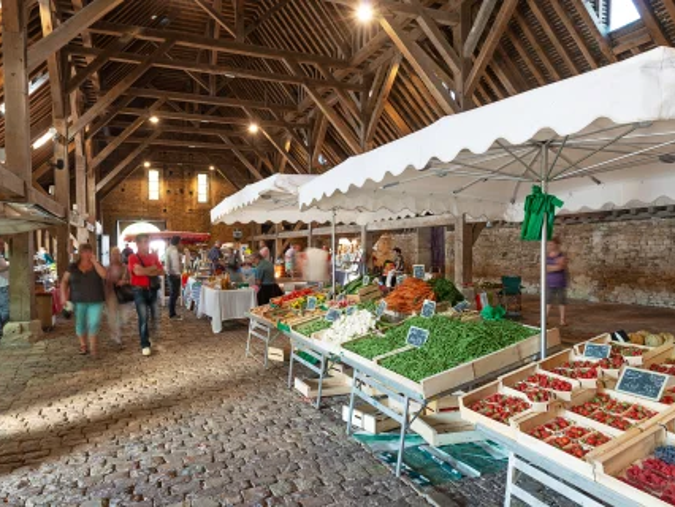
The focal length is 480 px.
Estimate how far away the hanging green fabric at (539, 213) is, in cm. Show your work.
Endpoints: (540, 186), (523, 240)
True size ≈ 37.6 cm
Apparent size = √((540 − 523)² + (240 − 186)²) = 57 px
Depth = focal length × true size ÷ apparent size = 480 × 37.6 ÷ 57 = 316.6 cm
